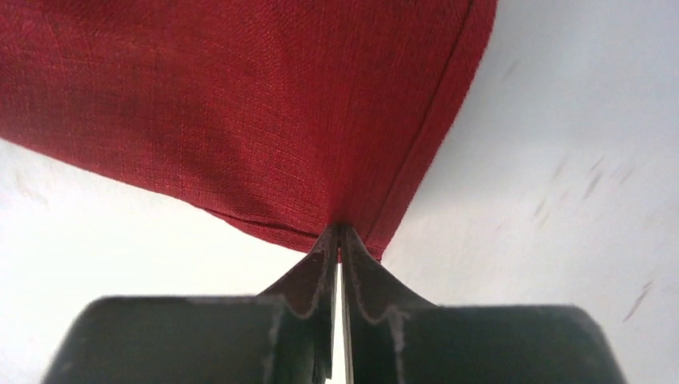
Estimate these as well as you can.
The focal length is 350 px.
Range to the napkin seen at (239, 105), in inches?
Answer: Roughly 5.1 in from the viewpoint.
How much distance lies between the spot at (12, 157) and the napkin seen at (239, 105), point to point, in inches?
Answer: Roughly 4.5 in.
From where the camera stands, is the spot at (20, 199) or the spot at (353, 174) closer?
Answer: Closer: the spot at (353, 174)
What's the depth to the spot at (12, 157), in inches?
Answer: Depth: 6.1 in.
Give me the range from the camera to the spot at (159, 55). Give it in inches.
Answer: Approximately 4.8 in.
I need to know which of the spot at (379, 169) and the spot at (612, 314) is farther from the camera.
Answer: The spot at (612, 314) is farther.
